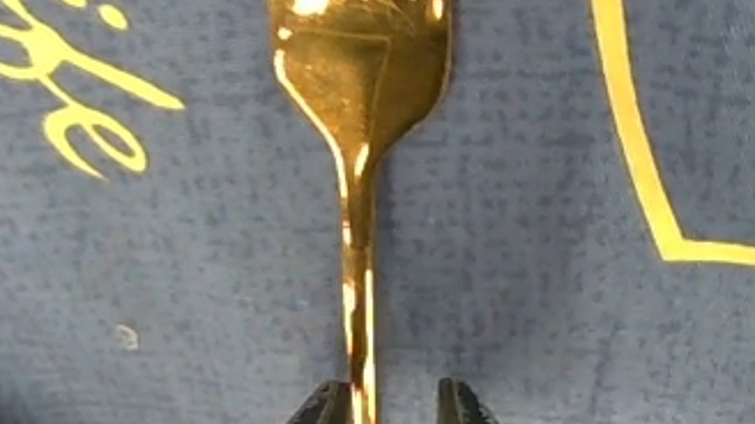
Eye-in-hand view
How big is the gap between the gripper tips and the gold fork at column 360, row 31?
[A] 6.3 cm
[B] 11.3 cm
[A] 6.3 cm
